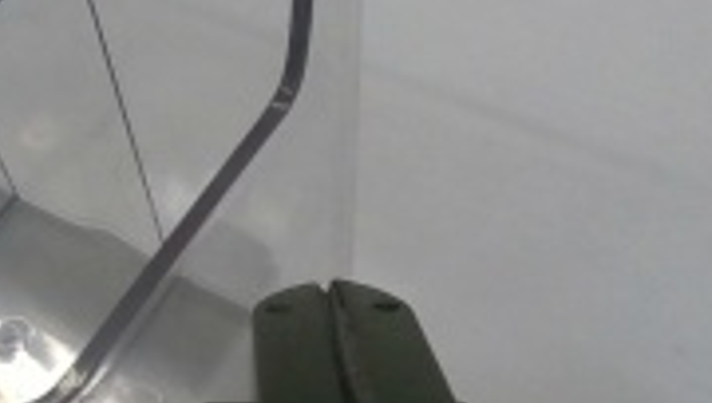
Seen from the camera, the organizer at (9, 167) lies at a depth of 192 mm.
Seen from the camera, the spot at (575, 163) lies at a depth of 193 mm.
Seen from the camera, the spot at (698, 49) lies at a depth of 215 mm.
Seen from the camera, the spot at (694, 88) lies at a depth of 207 mm.
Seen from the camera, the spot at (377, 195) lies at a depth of 187 mm.
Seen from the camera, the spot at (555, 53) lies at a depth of 214 mm.
